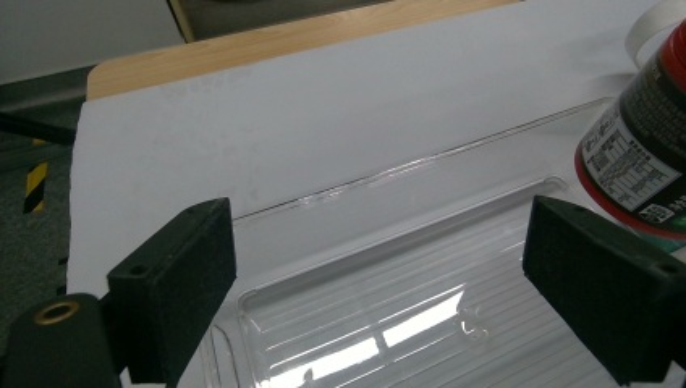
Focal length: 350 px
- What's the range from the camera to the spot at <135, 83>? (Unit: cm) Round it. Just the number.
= 37
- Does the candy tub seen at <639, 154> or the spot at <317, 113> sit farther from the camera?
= spot at <317, 113>
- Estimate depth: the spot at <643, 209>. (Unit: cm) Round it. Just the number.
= 14
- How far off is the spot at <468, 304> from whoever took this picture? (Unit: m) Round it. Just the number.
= 0.21
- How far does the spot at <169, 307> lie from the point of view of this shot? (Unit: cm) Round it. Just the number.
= 7
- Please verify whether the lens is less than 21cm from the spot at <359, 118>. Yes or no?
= no
